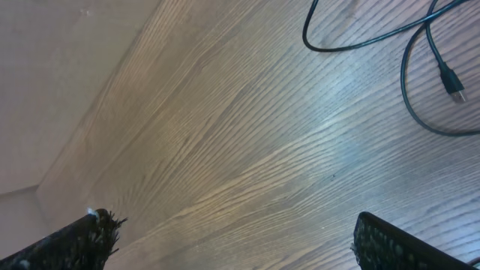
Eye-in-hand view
gap fingertips the small plug at pixel (454,86) (millimeters)	320
